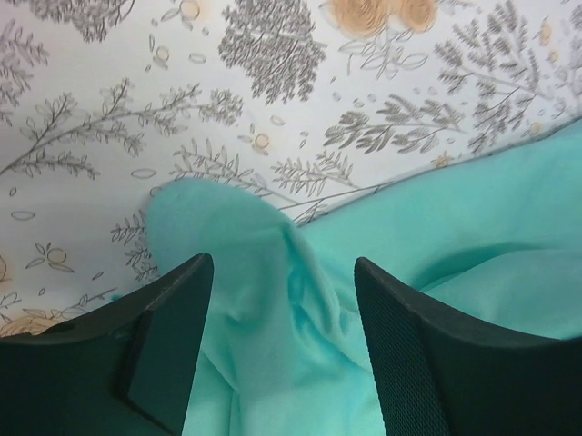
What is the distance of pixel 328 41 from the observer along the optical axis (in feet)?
0.654

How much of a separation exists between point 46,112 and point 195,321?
11.6 centimetres

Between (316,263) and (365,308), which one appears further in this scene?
(316,263)

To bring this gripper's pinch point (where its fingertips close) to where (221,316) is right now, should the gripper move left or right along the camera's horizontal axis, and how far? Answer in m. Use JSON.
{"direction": "left", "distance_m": 0.030}

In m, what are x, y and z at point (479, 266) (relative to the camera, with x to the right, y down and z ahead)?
(0.132, 0.031, 0.239)

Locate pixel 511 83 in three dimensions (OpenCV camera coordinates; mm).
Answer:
(166, -101, 256)

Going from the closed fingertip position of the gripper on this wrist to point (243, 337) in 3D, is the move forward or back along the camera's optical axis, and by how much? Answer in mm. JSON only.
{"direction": "forward", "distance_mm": 29}

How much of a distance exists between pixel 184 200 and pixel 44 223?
0.211ft

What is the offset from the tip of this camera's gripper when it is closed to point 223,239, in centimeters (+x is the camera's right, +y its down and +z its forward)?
(-3.0, -0.9, 3.4)

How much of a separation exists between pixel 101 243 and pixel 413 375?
0.154 m

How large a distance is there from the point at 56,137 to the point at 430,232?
8.68 inches

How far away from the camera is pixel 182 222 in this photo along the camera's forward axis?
180 mm

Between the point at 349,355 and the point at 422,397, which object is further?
the point at 349,355

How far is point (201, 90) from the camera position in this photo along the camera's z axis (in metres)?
0.179

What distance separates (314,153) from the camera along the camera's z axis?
209 millimetres

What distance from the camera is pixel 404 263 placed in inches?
9.39

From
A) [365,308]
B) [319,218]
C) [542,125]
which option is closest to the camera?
[365,308]

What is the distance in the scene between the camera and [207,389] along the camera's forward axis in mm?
185

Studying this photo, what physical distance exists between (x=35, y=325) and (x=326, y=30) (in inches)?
8.45

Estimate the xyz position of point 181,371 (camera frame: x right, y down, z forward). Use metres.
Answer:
(-0.032, 0.047, 0.110)

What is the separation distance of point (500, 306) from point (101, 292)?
23.0 centimetres

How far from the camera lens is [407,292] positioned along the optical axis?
103 millimetres

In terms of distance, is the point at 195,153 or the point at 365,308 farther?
the point at 195,153

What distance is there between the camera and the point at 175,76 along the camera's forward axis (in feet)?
0.570

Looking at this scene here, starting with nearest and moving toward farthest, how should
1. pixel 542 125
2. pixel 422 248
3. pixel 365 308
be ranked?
1. pixel 365 308
2. pixel 422 248
3. pixel 542 125

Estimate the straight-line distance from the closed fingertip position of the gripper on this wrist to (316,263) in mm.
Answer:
45

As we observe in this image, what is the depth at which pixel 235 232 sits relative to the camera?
0.606 feet
